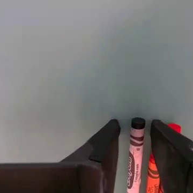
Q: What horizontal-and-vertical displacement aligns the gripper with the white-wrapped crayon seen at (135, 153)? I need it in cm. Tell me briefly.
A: Roughly 0.1 cm to the right and 1.1 cm down.
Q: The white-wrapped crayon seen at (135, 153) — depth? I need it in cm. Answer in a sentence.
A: I'd say 10.4 cm.
